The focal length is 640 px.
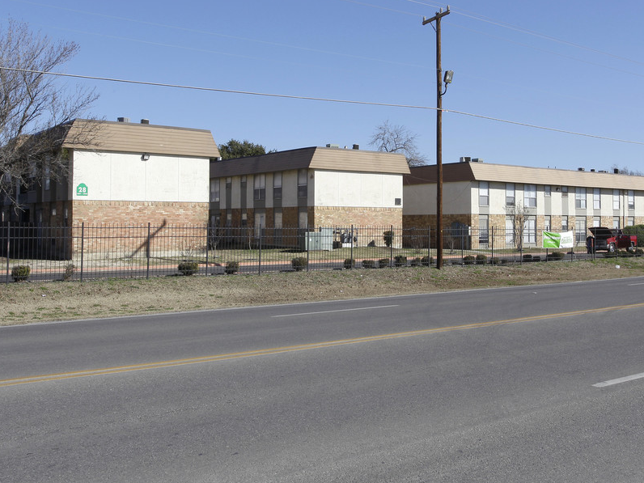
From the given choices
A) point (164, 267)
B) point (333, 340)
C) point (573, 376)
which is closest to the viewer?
point (573, 376)

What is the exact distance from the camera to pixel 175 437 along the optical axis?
19.2 ft

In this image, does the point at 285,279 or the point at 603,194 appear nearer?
the point at 285,279

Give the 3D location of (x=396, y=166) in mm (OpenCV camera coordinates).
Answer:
(5313, -5400, 46018)

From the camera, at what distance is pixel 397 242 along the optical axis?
45.1 metres

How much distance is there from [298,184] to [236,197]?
8.28 metres

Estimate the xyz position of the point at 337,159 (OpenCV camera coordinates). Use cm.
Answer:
(107, -554, 4350)

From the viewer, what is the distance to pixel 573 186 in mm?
55108

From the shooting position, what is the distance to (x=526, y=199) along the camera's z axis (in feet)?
172

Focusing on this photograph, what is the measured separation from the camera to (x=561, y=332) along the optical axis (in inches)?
458

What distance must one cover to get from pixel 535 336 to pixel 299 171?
33.9 m

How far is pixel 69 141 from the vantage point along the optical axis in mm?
31608

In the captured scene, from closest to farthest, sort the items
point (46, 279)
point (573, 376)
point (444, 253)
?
1. point (573, 376)
2. point (46, 279)
3. point (444, 253)

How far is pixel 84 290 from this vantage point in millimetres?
19108

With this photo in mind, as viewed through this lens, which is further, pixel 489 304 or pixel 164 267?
pixel 164 267

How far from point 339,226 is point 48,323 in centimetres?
3049

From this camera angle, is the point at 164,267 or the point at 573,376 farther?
the point at 164,267

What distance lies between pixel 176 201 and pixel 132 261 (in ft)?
21.5

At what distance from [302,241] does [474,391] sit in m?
33.5

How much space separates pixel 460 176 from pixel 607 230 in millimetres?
11735

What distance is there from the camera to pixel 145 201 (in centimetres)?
3545

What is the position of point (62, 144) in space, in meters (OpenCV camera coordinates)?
(-12.50, -4.69, 31.21)

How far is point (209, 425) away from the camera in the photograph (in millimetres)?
6201
